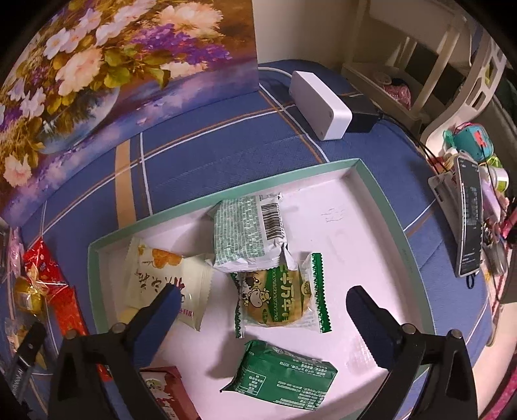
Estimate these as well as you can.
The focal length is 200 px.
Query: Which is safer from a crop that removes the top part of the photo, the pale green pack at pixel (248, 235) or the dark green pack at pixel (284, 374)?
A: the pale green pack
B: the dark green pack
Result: B: the dark green pack
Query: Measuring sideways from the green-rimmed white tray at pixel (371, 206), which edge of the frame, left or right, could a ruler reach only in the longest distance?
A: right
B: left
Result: B: left
